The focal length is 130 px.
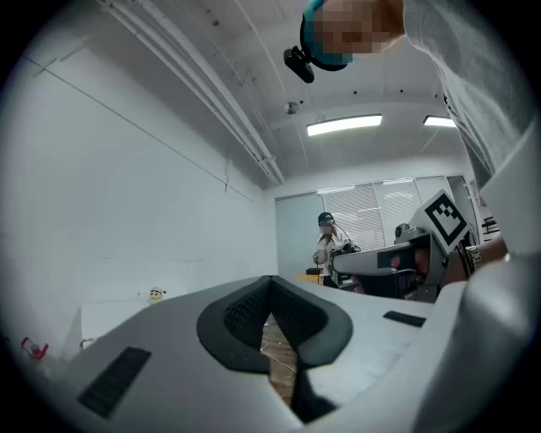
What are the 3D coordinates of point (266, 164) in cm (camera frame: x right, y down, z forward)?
(-4.7, -90.8, 222.3)

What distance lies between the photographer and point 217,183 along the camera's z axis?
61.93 inches

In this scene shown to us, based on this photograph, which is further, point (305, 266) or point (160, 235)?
point (305, 266)

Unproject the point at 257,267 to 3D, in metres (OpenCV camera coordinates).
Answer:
(-0.219, 0.979, 2.239)

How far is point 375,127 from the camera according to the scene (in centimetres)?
194.3

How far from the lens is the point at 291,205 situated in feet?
8.616

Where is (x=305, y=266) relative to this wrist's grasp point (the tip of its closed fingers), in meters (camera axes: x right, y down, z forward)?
(0.664, 0.919, 2.113)

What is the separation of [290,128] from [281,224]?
2006 millimetres

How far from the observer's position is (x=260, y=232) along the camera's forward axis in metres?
2.552

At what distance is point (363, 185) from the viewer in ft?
7.031

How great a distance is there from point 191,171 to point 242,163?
1165 mm

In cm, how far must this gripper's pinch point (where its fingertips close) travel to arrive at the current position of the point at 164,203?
121.1

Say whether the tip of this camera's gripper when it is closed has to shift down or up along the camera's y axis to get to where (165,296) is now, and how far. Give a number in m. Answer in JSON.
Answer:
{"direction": "down", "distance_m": 0.618}

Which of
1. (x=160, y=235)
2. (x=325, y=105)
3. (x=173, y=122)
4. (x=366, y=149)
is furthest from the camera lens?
(x=366, y=149)

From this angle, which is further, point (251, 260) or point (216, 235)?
point (251, 260)

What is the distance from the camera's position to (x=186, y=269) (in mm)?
1020

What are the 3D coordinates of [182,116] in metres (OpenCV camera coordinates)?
(-0.973, -1.100, 1.050)

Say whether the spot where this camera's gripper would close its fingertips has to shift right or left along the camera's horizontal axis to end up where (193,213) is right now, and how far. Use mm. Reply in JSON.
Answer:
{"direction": "left", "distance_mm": 781}

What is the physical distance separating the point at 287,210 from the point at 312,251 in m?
0.961

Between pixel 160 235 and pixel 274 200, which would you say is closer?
pixel 160 235

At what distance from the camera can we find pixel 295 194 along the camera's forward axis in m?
2.620

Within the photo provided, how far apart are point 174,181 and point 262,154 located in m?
1.434

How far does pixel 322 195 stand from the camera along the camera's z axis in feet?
7.942

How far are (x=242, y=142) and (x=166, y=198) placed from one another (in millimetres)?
1239

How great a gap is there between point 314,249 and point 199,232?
1.913 metres

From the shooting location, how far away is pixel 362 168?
2211mm

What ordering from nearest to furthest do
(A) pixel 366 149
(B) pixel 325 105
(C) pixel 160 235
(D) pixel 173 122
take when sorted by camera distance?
(C) pixel 160 235 < (D) pixel 173 122 < (B) pixel 325 105 < (A) pixel 366 149
